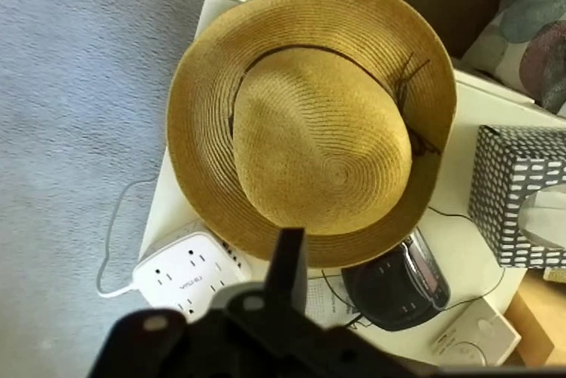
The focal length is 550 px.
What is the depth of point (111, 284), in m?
1.467
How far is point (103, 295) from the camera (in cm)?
140.6
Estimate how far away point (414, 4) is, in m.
1.250
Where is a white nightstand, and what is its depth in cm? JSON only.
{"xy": [463, 99], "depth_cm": 61.1}
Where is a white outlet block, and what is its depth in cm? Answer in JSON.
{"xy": [193, 271], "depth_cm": 63.2}
